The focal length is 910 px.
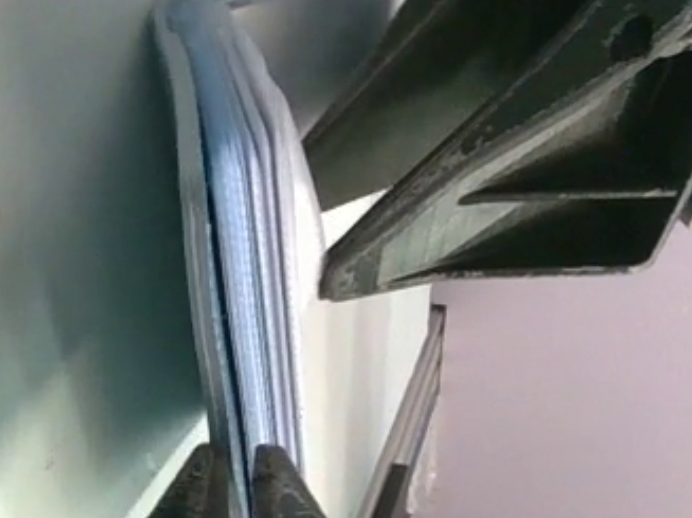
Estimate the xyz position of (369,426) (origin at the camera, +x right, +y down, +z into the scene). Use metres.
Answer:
(0.011, 0.089, 0.478)

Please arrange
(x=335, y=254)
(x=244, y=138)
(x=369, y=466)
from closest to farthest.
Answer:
1. (x=244, y=138)
2. (x=335, y=254)
3. (x=369, y=466)

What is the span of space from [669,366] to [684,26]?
2.001 ft

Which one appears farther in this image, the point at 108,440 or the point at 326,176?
the point at 326,176

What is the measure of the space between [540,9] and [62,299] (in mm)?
132

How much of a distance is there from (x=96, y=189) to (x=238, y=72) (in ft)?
0.109

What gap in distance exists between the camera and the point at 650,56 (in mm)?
181

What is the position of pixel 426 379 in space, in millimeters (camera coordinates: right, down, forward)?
(59, 93, 695)

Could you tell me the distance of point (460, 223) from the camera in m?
0.210

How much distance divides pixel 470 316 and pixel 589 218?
21.37 inches

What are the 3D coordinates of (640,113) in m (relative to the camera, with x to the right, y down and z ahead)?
(0.064, -0.031, 0.212)

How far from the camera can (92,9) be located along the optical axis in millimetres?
156

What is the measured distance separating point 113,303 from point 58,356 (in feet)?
0.072

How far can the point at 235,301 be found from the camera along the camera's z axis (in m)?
0.153

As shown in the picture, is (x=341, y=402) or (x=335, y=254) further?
(x=341, y=402)

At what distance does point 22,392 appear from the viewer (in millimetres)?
142

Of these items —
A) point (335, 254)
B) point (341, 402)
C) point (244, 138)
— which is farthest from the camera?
point (341, 402)

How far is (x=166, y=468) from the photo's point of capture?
0.206 meters

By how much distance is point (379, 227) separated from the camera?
0.200 metres

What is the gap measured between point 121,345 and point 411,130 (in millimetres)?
91

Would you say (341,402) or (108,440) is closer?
(108,440)

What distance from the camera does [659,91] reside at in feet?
0.679

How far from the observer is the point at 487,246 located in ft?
0.725
